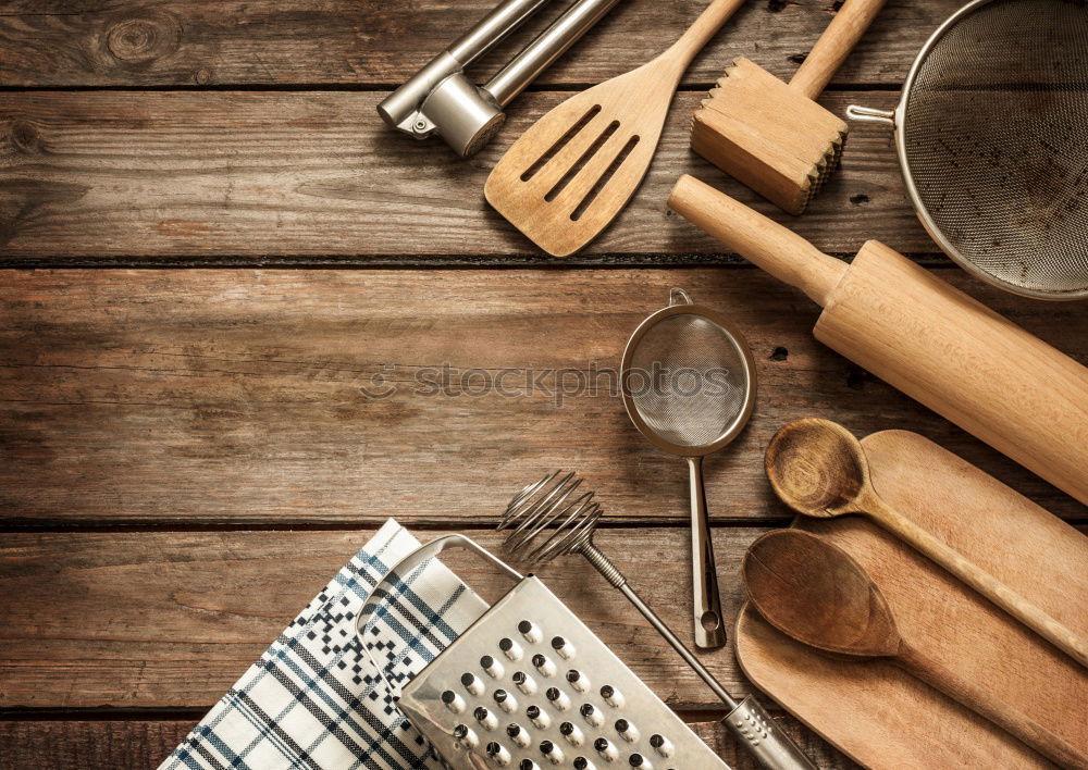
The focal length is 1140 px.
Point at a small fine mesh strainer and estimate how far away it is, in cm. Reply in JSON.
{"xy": [692, 417], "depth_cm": 63.0}
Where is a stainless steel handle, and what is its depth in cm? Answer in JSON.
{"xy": [703, 568], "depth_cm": 61.4}
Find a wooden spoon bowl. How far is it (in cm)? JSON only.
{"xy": [818, 595], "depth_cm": 59.3}
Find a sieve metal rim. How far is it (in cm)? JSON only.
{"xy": [745, 363], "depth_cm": 62.7}
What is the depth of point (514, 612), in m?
0.557
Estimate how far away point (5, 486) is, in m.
0.643
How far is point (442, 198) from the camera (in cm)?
66.1
